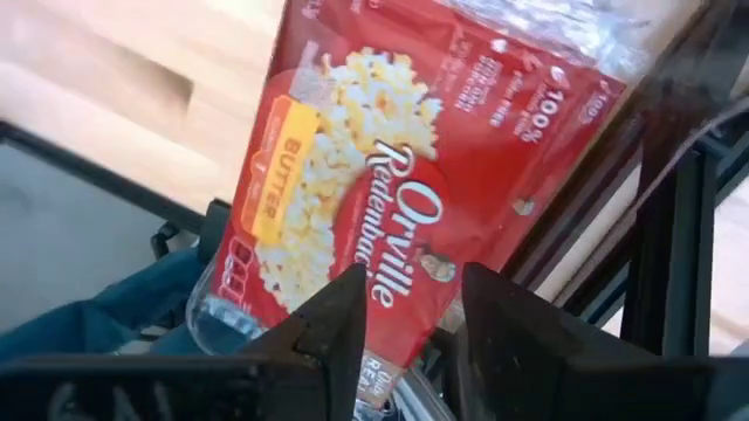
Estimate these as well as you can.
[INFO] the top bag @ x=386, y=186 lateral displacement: Left 0.7 cm
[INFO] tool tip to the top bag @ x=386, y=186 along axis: 4.3 cm
